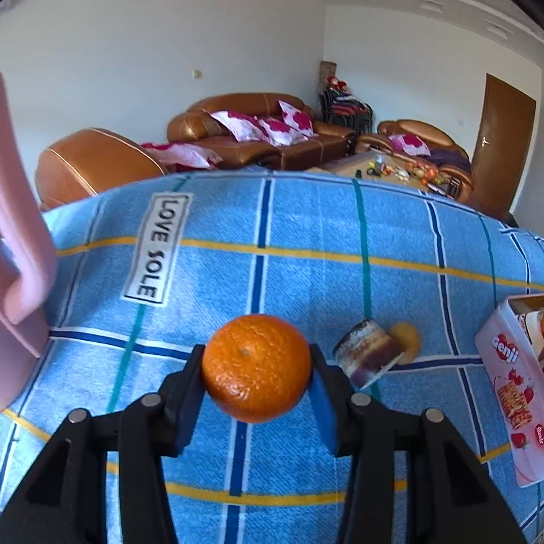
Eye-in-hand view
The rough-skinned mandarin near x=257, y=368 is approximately 0.044 metres in width.
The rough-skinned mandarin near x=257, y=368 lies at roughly 0.090 metres from the camera.
